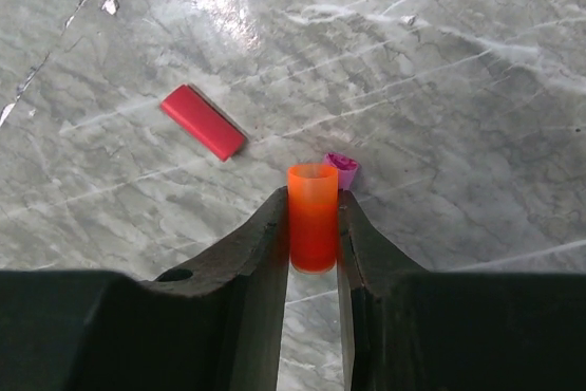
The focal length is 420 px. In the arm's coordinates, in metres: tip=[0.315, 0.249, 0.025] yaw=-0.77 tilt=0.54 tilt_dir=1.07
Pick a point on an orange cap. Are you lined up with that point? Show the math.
Orange cap: at (313, 213)
Where the gripper would land: (312, 199)
Offset right in the picture ≈ 0.003 m
Offset up in the picture ≈ 0.003 m
Picture right, in the arm's axes = (cos(yaw), sin(yaw)) = (cos(-0.77), sin(-0.77)) = (0.718, -0.696)
Picture up, in the arm's axes = (-sin(yaw), cos(yaw)) = (0.696, 0.718)
Move = offset right × picture right + offset up × picture up = 0.003 × (0.718, -0.696) + 0.003 × (0.696, 0.718) = (0.004, 0.000) m
Goal = tip + move = (0.315, 0.249) + (0.004, 0.000) = (0.319, 0.249) m
Length of the move = √(0.004² + 0.000²) = 0.004 m
Lined up (within 0.02 m)? 0.004 < 0.02, so yes
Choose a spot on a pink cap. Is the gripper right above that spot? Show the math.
Pink cap: at (343, 168)
Where the gripper would land: (312, 199)
Offset right in the picture ≈ 0.011 m
Offset up in the picture ≈ 0.010 m
Picture right, in the arm's axes = (cos(yaw), sin(yaw)) = (cos(-0.77), sin(-0.77)) = (0.718, -0.696)
Picture up, in the arm's axes = (-sin(yaw), cos(yaw)) = (0.696, 0.718)
Move = offset right × picture right + offset up × picture up = 0.011 × (0.718, -0.696) + 0.010 × (0.696, 0.718) = (0.015, 0.000) m
Goal = tip + move = (0.315, 0.249) + (0.015, 0.000) = (0.330, 0.249) m
Length of the move = √(0.015² + 0.000²) = 0.015 m
Lined up (within 0.02 m)? 0.015 < 0.02, so yes
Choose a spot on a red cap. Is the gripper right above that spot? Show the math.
Red cap: at (202, 122)
Where the gripper would land: (312, 199)
Offset right in the picture ≈ -0.041 m
Offset up in the picture ≈ 0.025 m
Picture right, in the arm's axes = (cos(yaw), sin(yaw)) = (cos(-0.77), sin(-0.77)) = (0.718, -0.696)
Picture up, in the arm's axes = (-sin(yaw), cos(yaw)) = (0.696, 0.718)
Move = offset right × picture right + offset up × picture up = -0.041 × (0.718, -0.696) + 0.025 × (0.696, 0.718) = (-0.012, 0.046) m
Goal = tip + move = (0.315, 0.249) + (-0.012, 0.046) = (0.303, 0.295) m
Length of the move = √((-0.012)² + 0.046²) = 0.048 m
Lined up (within 0.02 m)? 0.048 ≥ 0.02, so no
